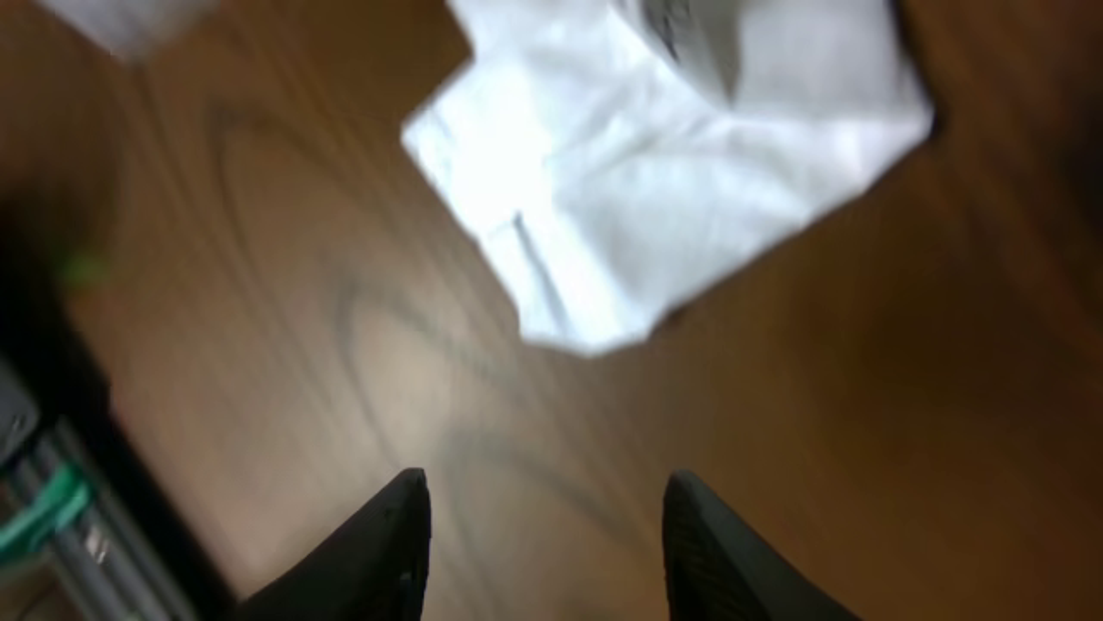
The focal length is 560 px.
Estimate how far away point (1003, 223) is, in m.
0.209
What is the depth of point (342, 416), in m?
0.277
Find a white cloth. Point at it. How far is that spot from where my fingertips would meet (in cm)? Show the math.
Where the fingertips would meet: pixel (545, 513), depth ≈ 9.5 cm
White cloth: pixel (623, 180), depth ≈ 23.8 cm
Ahead = object depth - fingertip depth = 23.8 - 9.5 = 14.3 cm
Right of the fingertips ≈ 3.3 cm
Down from the fingertips ≈ -8.9 cm
Total distance = sqrt(ahead^2 + right^2 + down^2) = sqrt(14.3^2 + 3.3^2 + (-8.9)^2) = 17.2 cm
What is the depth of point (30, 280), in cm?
31.5
